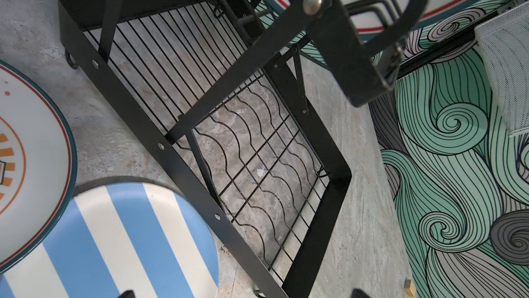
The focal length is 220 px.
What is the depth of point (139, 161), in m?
0.271
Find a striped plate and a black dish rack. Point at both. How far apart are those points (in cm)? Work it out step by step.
Striped plate: at (128, 238), depth ≈ 24.2 cm
Black dish rack: at (170, 42), depth ≈ 32.9 cm
Difference across the image ≈ 25.2 cm
Depth difference = 32.9 - 24.2 = 8.7 cm
Total distance = √(difference across the image² + depth difference²) = √(25.2² + 8.7²) = 26.7 cm
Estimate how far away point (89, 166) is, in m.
0.239
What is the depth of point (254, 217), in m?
0.346
